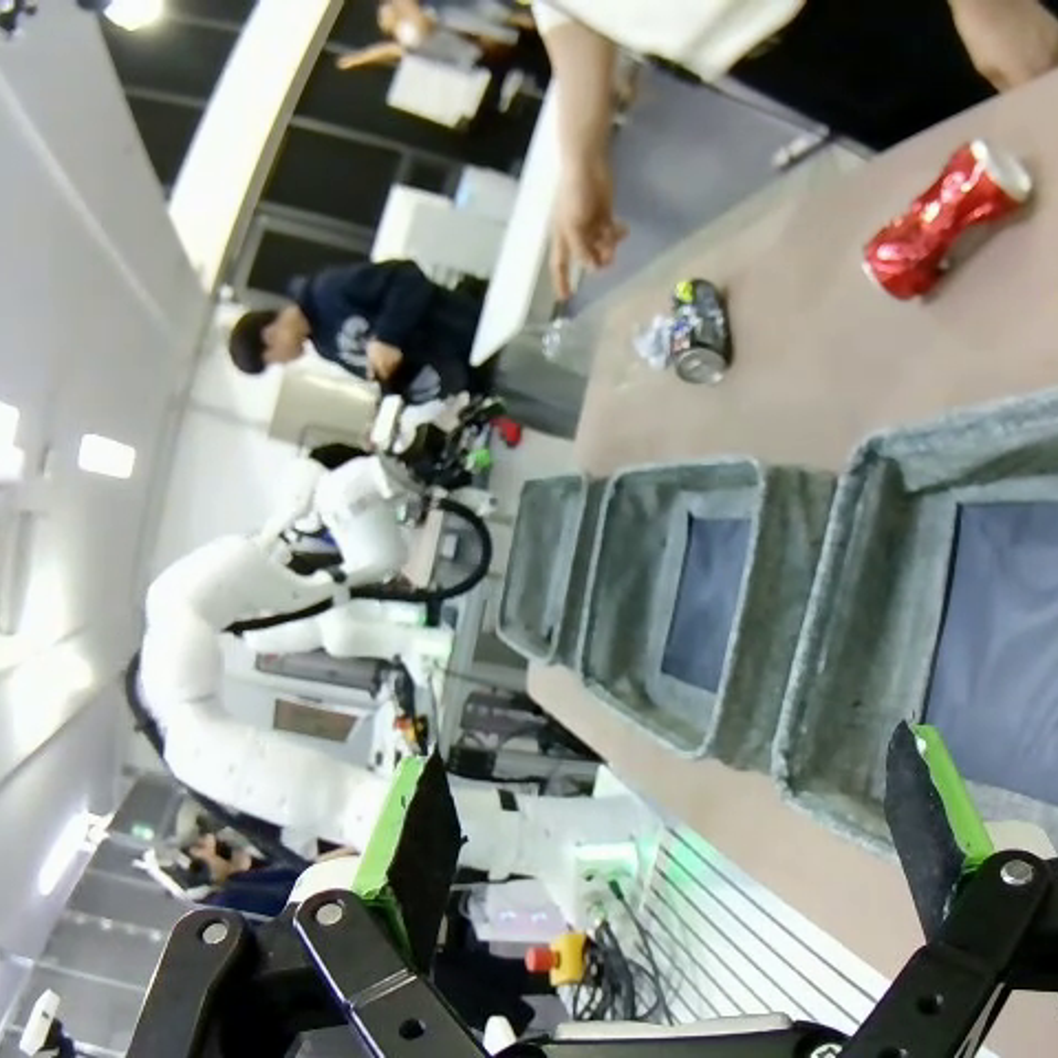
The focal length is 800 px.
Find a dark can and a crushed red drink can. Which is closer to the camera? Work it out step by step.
Dark can: pixel (699, 340), depth ~ 79.5 cm
Crushed red drink can: pixel (984, 186), depth ~ 43.3 cm
Depths: 43.3 < 79.5
Closer: crushed red drink can
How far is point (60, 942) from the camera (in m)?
2.766
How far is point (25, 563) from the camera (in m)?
2.722
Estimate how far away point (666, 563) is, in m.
0.804
